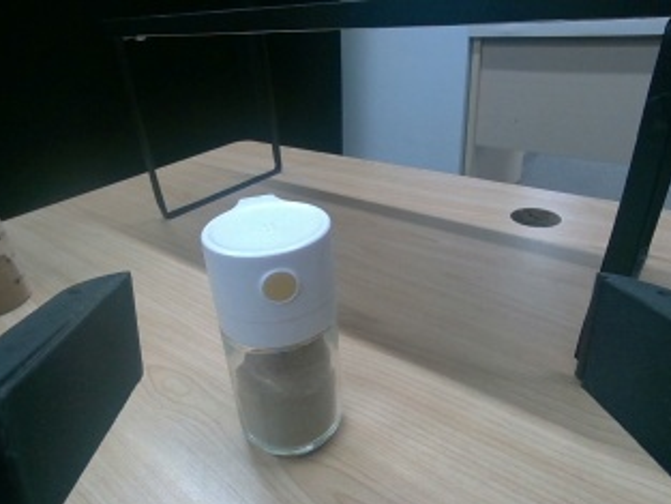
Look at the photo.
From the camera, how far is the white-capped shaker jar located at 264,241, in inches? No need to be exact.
approximately 10 inches
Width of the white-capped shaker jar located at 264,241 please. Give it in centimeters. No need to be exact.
approximately 7 centimeters
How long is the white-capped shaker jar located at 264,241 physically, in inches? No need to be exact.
approximately 7 inches
